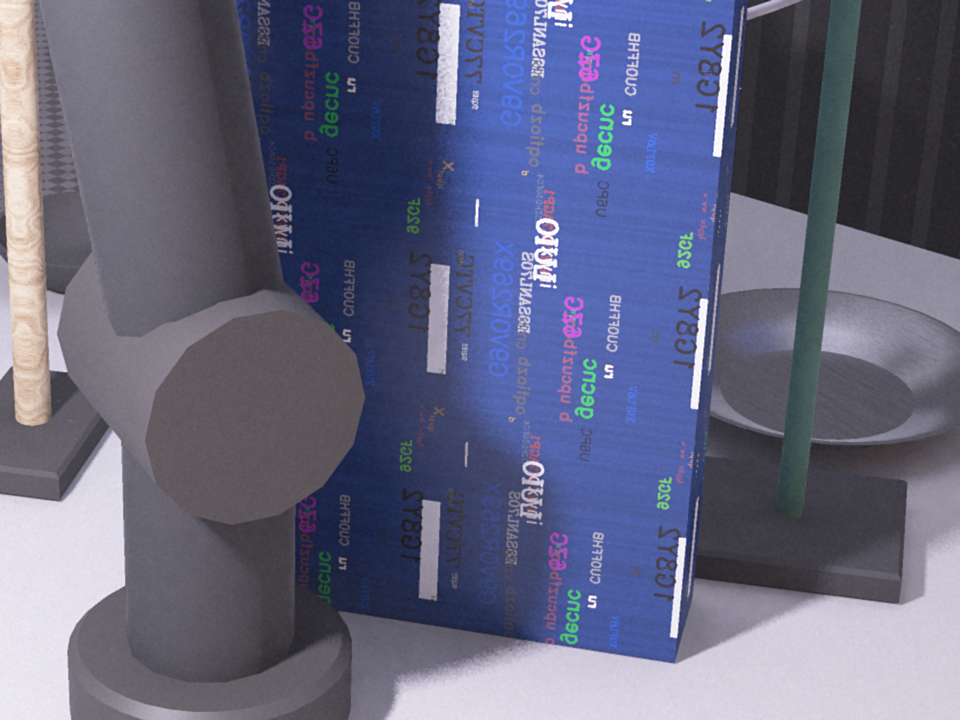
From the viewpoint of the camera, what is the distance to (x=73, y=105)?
83.5 cm

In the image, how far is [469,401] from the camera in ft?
3.251

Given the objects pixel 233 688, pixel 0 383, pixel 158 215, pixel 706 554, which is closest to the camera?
pixel 158 215

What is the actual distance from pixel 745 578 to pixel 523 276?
199 millimetres

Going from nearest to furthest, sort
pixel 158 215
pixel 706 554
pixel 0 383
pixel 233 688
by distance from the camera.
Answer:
pixel 158 215, pixel 233 688, pixel 706 554, pixel 0 383

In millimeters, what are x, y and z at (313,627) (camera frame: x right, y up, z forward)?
(-65, -105, 974)

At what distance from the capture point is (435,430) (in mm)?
1000

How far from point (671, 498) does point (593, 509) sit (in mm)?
33

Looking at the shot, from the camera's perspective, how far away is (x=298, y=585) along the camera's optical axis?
3.284 ft

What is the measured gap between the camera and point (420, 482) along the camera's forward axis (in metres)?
1.012

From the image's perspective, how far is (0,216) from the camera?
1.333 m

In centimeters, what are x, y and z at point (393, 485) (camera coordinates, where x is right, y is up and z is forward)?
(-3.5, -5.1, 101.6)

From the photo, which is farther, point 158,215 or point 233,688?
point 233,688

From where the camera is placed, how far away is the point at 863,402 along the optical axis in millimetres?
1232

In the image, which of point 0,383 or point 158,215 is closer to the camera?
point 158,215

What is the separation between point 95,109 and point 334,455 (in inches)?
6.20

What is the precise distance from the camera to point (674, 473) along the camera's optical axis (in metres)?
0.985

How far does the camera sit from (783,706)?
100.0cm

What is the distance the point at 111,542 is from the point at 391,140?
252mm

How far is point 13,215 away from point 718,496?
0.339 meters

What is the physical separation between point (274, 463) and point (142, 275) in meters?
0.084

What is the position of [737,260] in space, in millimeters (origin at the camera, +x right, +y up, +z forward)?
(144, 56, 1389)
